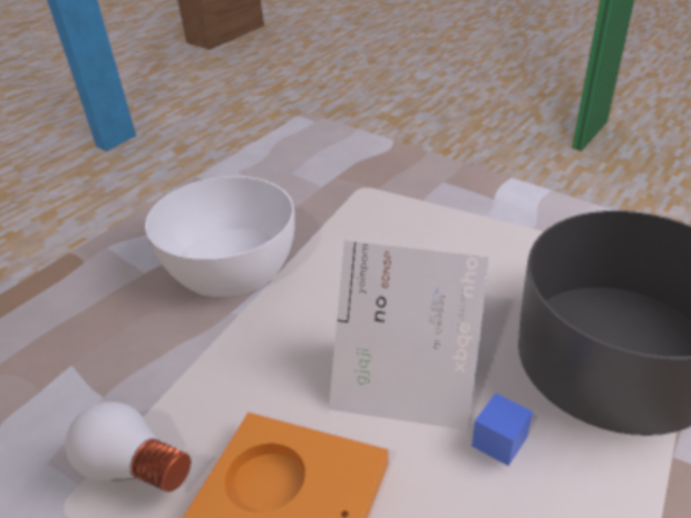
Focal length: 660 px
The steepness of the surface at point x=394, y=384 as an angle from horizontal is 56°.
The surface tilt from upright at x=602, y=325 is 90°.
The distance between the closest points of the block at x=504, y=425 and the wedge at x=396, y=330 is 0.9 centimeters.
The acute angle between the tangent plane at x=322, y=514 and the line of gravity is 90°.
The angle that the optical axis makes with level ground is 38°.
